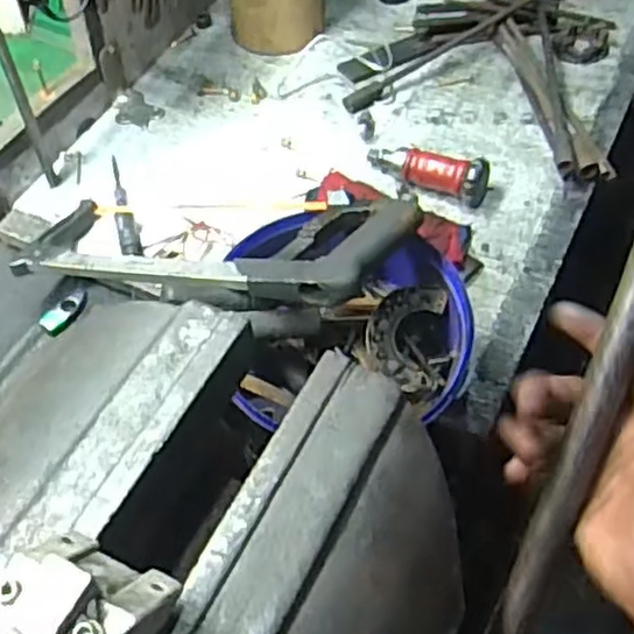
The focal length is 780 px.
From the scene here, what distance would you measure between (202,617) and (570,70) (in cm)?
88.1

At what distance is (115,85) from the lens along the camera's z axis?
983 mm

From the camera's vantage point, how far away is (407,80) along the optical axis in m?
1.015

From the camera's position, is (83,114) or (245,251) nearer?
(245,251)

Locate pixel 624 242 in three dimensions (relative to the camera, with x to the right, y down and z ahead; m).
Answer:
(0.808, -0.200, 2.154)

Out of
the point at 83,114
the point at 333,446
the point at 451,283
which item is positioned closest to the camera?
the point at 333,446

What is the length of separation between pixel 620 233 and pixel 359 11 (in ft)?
4.271

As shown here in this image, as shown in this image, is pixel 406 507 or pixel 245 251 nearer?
pixel 406 507

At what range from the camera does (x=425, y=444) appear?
437mm

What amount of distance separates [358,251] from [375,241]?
0.060ft

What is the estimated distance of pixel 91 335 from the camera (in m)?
0.504

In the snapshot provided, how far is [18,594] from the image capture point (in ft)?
1.010

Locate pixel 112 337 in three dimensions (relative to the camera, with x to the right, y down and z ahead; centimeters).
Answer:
(-13.3, 1.3, 49.1)

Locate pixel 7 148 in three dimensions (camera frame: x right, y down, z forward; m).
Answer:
(-0.352, -0.192, 0.847)

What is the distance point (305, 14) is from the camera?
39.94 inches

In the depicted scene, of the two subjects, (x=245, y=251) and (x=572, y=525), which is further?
(x=245, y=251)

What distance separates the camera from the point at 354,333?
723mm

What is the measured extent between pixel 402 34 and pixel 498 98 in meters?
0.184

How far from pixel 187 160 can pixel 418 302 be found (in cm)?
37.8

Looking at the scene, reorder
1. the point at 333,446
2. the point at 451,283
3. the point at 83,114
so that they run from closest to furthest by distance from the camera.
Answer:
the point at 333,446
the point at 451,283
the point at 83,114

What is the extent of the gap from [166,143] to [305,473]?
647mm

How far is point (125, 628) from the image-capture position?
313 mm

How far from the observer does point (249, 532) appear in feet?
1.272
